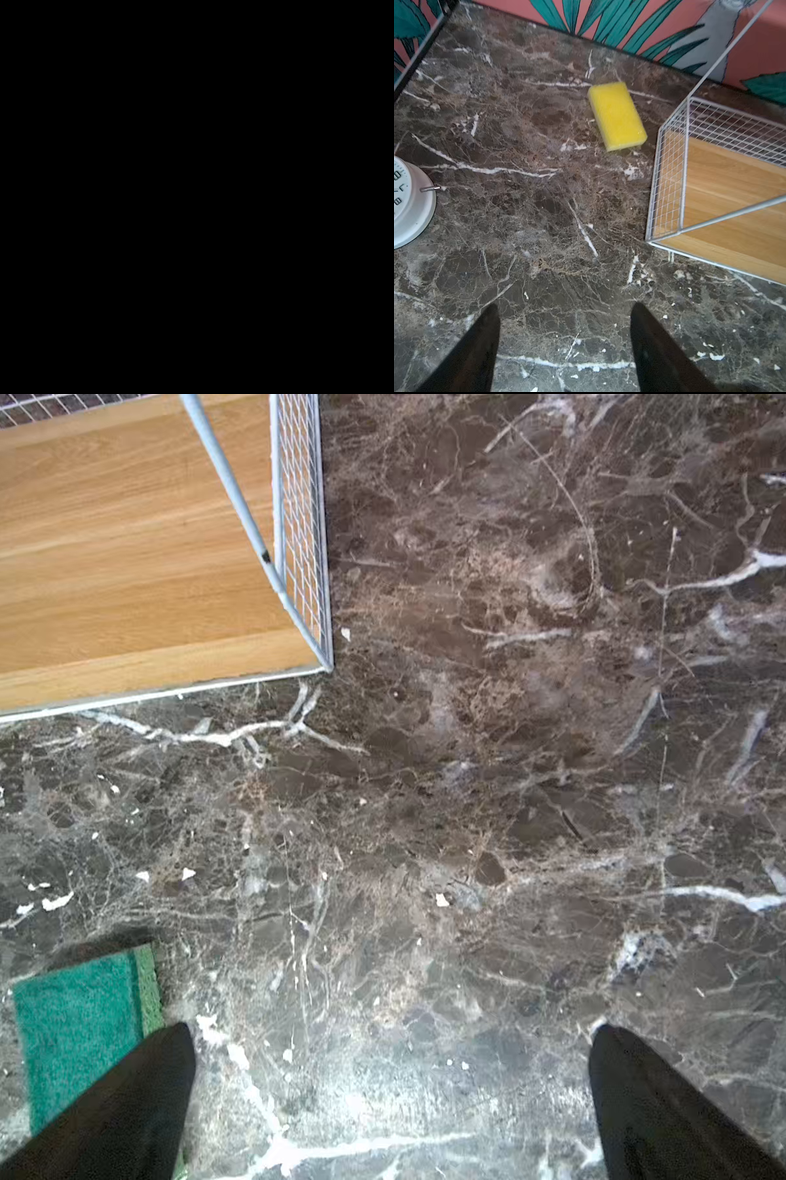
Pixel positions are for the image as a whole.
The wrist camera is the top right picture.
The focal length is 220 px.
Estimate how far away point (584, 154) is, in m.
0.365
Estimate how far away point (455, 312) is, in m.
0.272
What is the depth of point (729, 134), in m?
0.409
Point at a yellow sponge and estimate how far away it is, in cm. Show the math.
Pixel: (617, 117)
Opposite edges: (605, 83), (628, 147)
Apparent span = √((628 - 605)² + (147 - 83)²) = 68 px
Physical span ≈ 11.8 cm
Distance = focal length × physical span / apparent span = 220 × 11.8 / 68 = 38.2 cm
